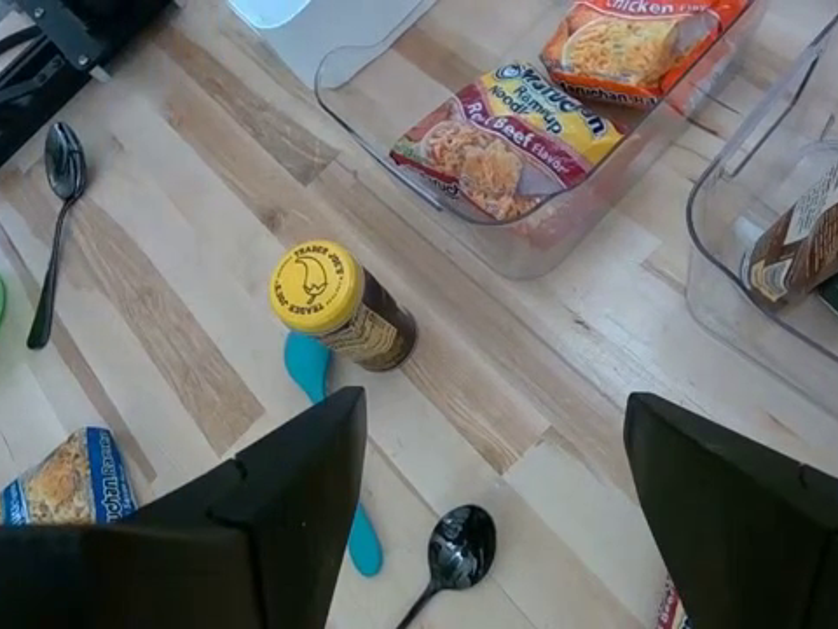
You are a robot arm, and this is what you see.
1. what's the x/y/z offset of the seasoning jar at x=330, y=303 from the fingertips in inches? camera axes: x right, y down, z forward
(-2.7, -1.0, 6.8)
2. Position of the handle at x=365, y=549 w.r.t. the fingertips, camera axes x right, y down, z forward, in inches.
(-2.3, 4.8, 9.2)
